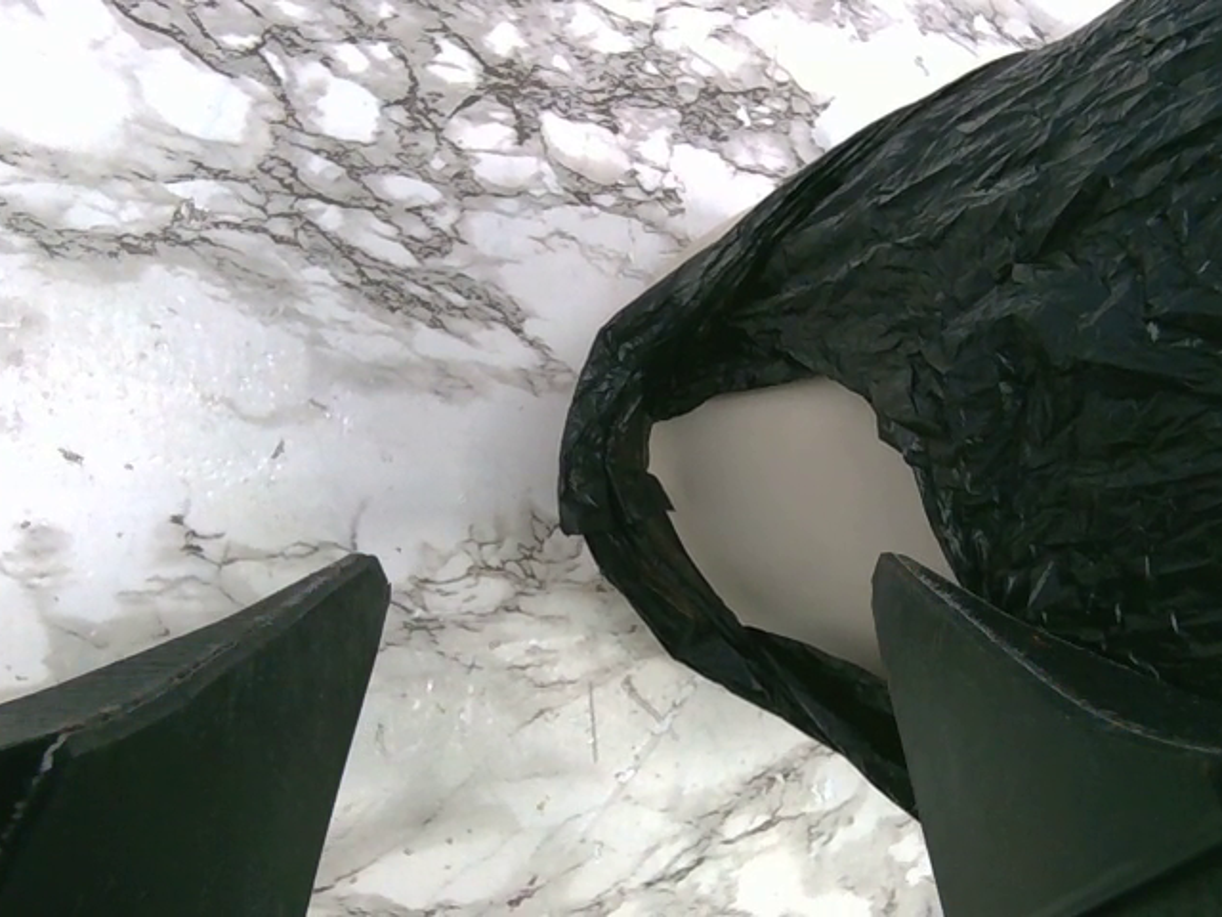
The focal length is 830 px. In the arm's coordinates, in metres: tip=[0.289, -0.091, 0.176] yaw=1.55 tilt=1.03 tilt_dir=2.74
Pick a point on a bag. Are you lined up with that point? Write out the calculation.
Bag: at (1089, 258)
Going straight down, the gripper lands at: (394, 542)
Error right in the image ≈ 0.047 m
Error up in the image ≈ 0.049 m
Image right, in the arm's axes = (cos(yaw), sin(yaw)) = (cos(1.55), sin(1.55)) = (0.021, 1.000)
Image up, in the arm's axes = (-sin(yaw), cos(yaw)) = (-1.000, 0.021)
Move = error right × image right + error up × image up = 0.047 × (0.021, 1.000) + 0.049 × (-1.000, 0.021) = (-0.048, 0.048) m
Goal = tip + move = (0.289, -0.091) + (-0.048, 0.048) = (0.241, -0.043) m
Distance to move = √((-0.048)² + 0.048²) = 0.068 m
Lined up (within 0.02 m)? 0.068 ≥ 0.02, so no
